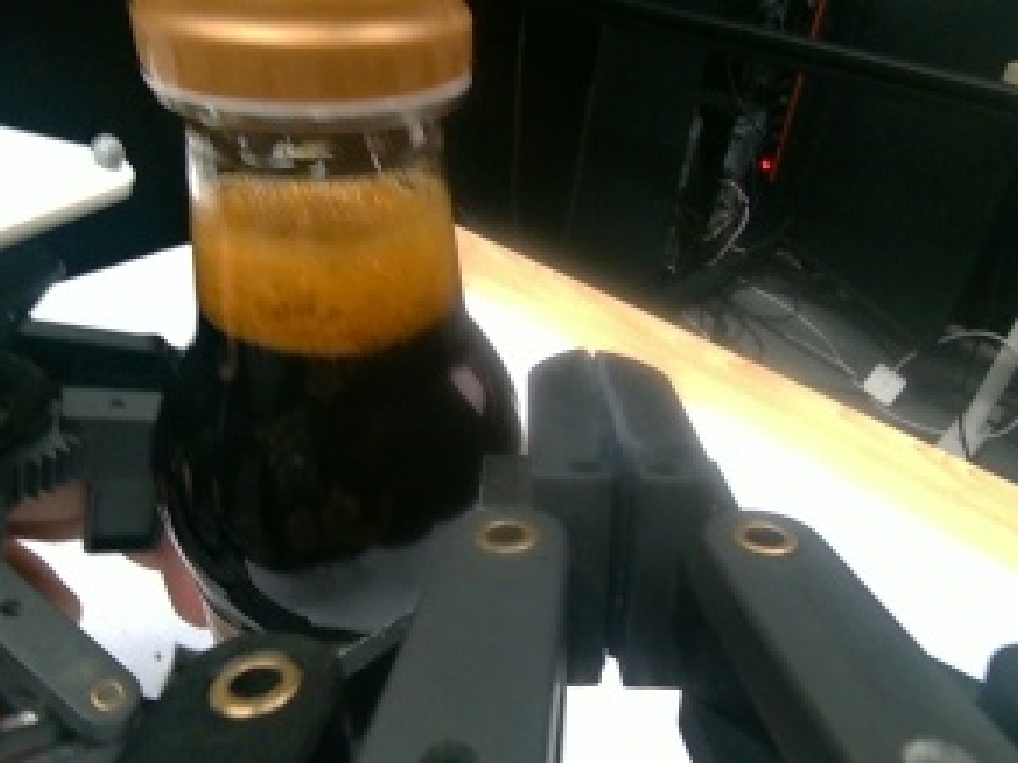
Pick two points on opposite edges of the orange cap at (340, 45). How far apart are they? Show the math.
Real size ≈ 3.9 cm
Endpoints: (138, 45), (470, 45)
Size in pixels = 470 - 138 = 332 px
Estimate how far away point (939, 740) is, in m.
0.047
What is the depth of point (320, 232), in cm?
9.7
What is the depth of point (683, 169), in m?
1.679
